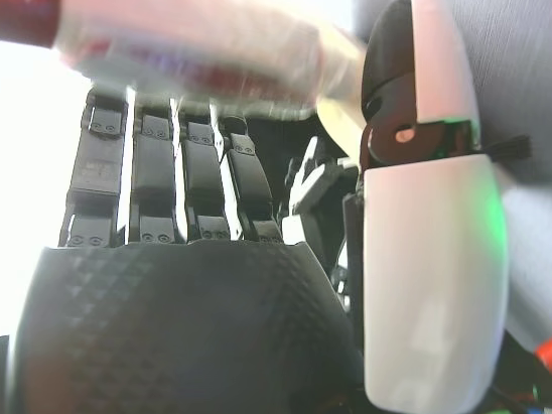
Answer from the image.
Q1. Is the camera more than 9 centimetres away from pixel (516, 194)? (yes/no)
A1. yes

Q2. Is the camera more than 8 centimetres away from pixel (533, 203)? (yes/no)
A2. yes

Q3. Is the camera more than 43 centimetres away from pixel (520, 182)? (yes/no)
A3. no

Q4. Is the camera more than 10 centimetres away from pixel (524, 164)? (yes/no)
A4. yes

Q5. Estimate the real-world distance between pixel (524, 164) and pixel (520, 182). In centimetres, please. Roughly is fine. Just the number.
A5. 2

